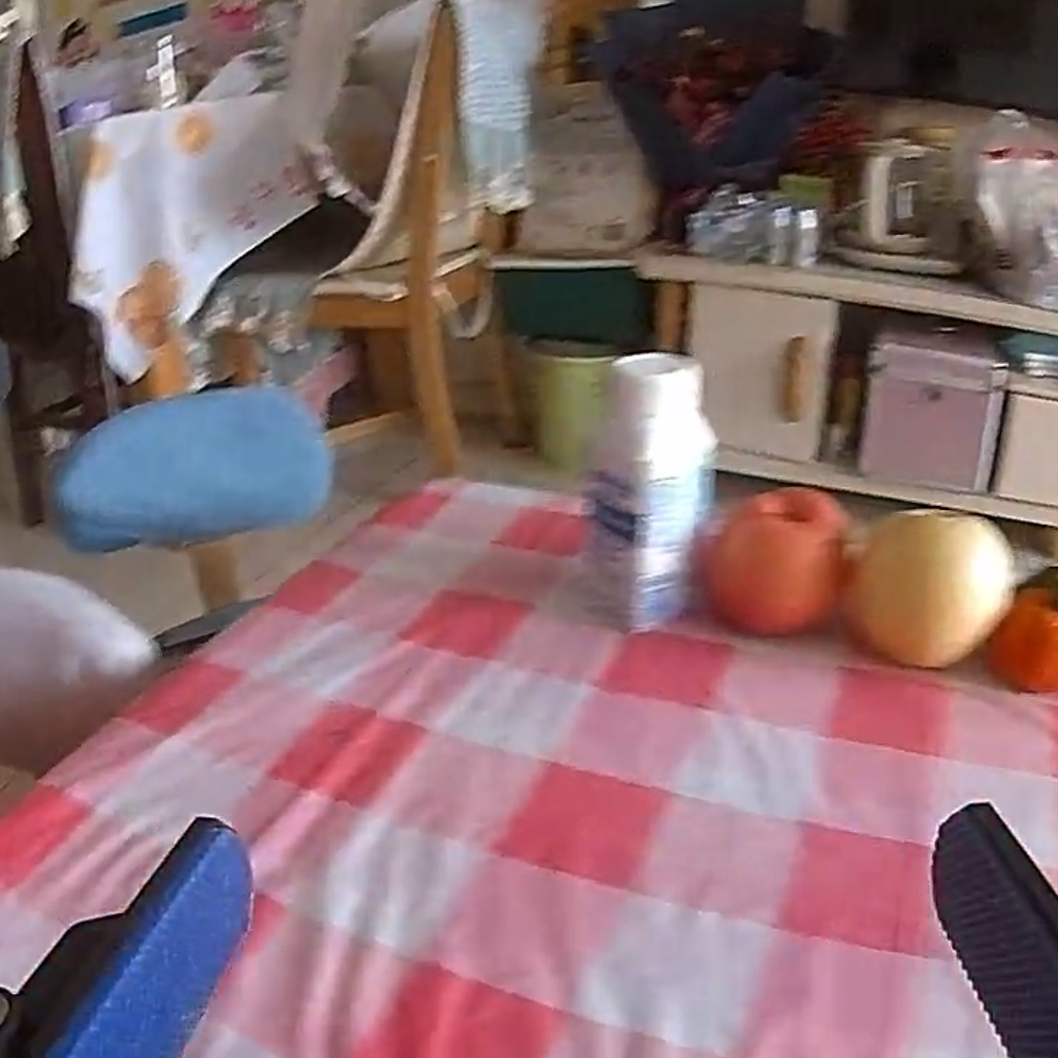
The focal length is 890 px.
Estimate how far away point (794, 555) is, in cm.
43.0
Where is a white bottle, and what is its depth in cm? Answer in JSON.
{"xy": [647, 471], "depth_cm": 42.0}
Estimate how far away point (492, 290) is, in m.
1.667
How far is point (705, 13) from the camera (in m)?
1.407
